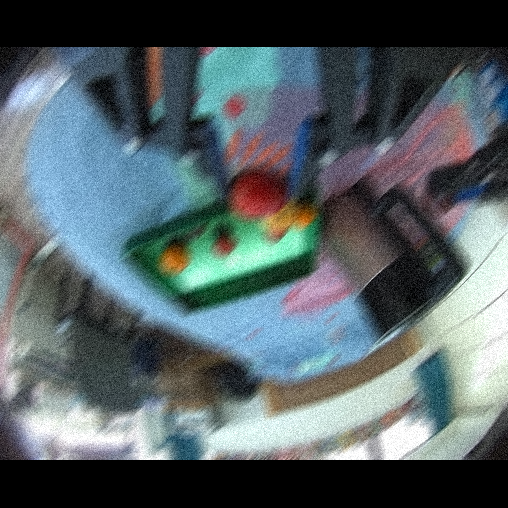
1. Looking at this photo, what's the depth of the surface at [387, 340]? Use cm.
Roughly 21.1 cm
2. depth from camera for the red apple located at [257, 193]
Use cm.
Roughly 10.3 cm
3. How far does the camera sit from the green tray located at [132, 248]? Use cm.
Roughly 24.4 cm
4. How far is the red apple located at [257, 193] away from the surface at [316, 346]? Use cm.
Roughly 125.7 cm
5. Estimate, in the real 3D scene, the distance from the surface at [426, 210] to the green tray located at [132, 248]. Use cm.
Roughly 39.2 cm
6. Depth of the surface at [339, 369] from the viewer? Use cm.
Roughly 139.0 cm
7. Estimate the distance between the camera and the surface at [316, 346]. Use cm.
Roughly 110.2 cm
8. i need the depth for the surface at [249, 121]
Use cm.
Roughly 18.5 cm
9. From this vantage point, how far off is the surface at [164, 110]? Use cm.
Roughly 4.8 cm
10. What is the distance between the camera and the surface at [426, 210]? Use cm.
Roughly 16.5 cm
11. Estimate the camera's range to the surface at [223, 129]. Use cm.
Roughly 18.7 cm
